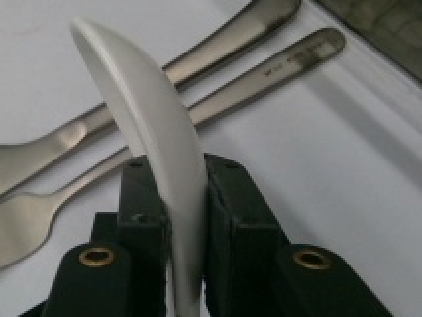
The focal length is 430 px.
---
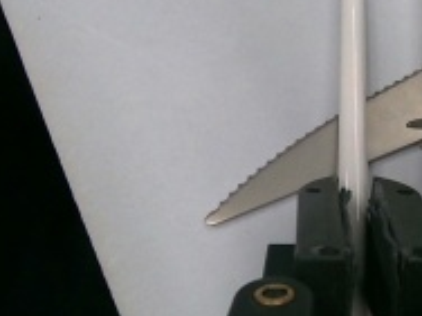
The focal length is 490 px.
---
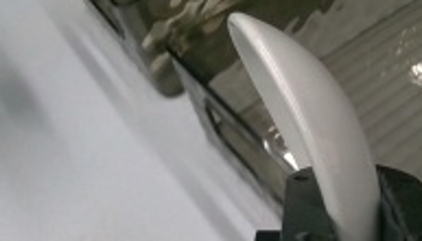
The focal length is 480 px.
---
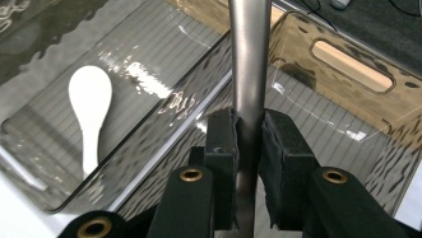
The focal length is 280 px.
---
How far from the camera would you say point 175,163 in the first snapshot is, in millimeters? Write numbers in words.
ninety millimetres
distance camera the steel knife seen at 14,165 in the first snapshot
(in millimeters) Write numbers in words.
one hundred fifty-three millimetres
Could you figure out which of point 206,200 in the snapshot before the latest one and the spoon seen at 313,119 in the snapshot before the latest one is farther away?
point 206,200 in the snapshot before the latest one
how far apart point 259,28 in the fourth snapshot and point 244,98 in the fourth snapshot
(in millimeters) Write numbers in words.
twenty-two millimetres
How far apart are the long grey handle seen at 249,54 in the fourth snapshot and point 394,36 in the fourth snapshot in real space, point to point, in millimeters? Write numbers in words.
one thousand four hundred twelve millimetres
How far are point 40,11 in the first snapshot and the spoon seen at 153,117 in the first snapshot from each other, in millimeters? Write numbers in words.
one hundred twenty-eight millimetres
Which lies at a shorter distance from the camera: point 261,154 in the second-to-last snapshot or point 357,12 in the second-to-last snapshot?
point 261,154 in the second-to-last snapshot
